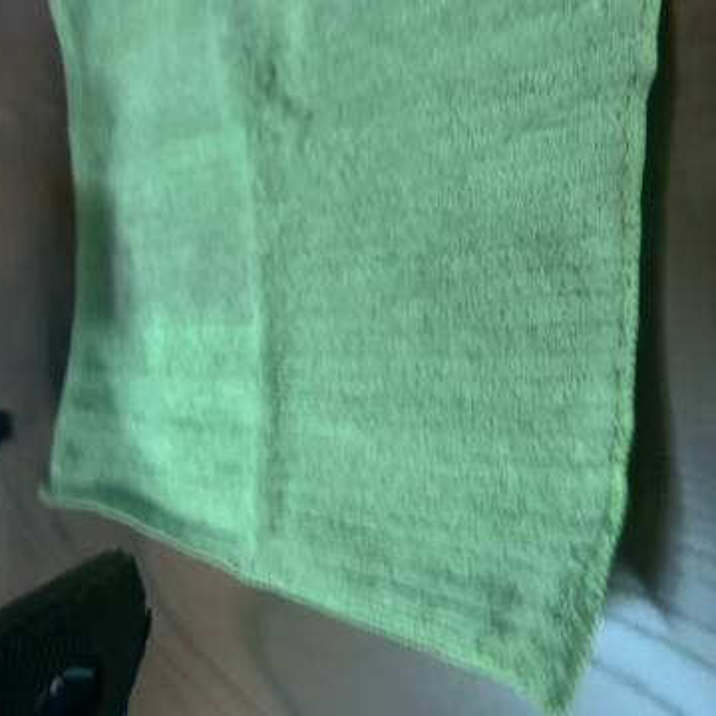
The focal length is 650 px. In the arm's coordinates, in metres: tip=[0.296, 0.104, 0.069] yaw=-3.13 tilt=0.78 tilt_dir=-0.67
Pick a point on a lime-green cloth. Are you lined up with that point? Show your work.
Lime-green cloth: at (349, 410)
Where the gripper would land if lowered vertically: (627, 511)
Gap right in the picture ≈ -0.097 m
Gap up in the picture ≈ 0.020 m
Picture right, in the arm's axes = (cos(yaw), sin(yaw)) = (cos(-3.13), sin(-3.13)) = (-1.000, -0.012)
Picture up, in the arm's axes = (-sin(yaw), cos(yaw)) = (0.012, -1.000)
Move = gap right × picture right + gap up × picture up = -0.097 × (-1.000, -0.012) + 0.020 × (0.012, -1.000) = (0.097, -0.019) m
New position = tip + move = (0.296, 0.104) + (0.097, -0.019) = (0.393, 0.085) m
Distance to move = √(0.097² + (-0.019)²) = 0.099 m
Lined up (within 0.02 m)? 0.099 ≥ 0.02, so no
